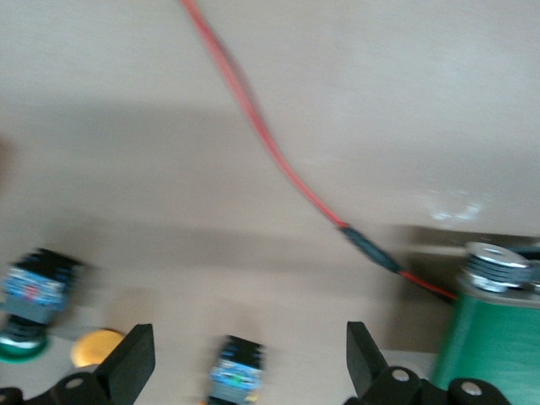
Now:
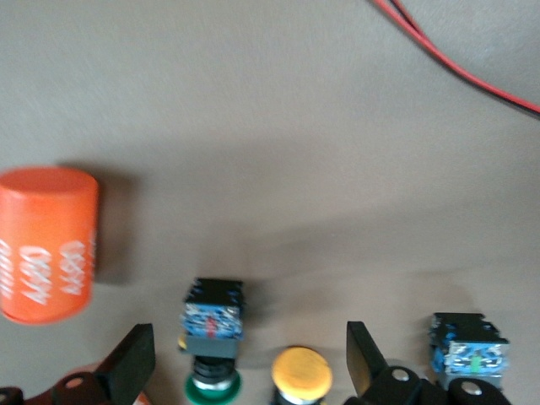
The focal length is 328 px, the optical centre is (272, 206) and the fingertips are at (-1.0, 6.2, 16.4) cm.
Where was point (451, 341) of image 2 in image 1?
[227, 358]
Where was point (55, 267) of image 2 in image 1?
out of view
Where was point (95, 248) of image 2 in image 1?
out of view
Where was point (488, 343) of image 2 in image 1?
[251, 367]
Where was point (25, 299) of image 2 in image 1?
out of view
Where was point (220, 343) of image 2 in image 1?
[33, 308]
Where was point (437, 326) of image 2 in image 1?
[224, 345]
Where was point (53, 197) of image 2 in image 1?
out of view
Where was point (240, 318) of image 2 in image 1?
[63, 292]
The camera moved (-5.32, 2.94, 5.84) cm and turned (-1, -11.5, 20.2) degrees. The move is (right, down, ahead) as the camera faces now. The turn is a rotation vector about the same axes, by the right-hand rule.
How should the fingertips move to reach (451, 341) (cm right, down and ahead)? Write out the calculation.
Same point in image 1: (227, 358)
Lens distortion: small
With the camera's turn undone = (227, 358) rotated by (1, 11.5, -20.2) degrees = (346, 347)
Disparity in x = 346 - 451 = -105 px
Pixels from centre = 346 - 272 = 74 px
Depth = (focal length * move right - pixels from centre * move ahead) / disparity = (328 * (-5.32) - 74 * 5.84) / (-105) = (-1744.96 - 432.16) / (-105) = -2177.12 / (-105) = 20.7 cm
Right of the camera = (x - centre x) * depth / focal length = (451 - 272) * 20.7 / 328 = 11.3 cm
Down from the camera = (y - centre y) * depth / focal length = (341 - 206) * 20.7 / 328 = 8.5 cm
Offset = (right, down, depth) - fingertips = (11.3, 8.5, 20.7) - (-1.0, 6.2, 16.4) = (12.3, 2.3, 4.3) cm
Between the fingers? no
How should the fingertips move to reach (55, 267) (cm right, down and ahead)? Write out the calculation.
Same point in image 1: out of view, so can't triangulate
Depth ≈ 17.7 cm
Right of the camera ≈ -11.9 cm
Down from the camera ≈ 3.3 cm
Offset = (right, down, depth) - fingertips = (-11.9, 3.3, 17.7) - (-1.0, 6.2, 16.4) = (-10.9, -2.9, 1.3) cm
Between the fingers? no
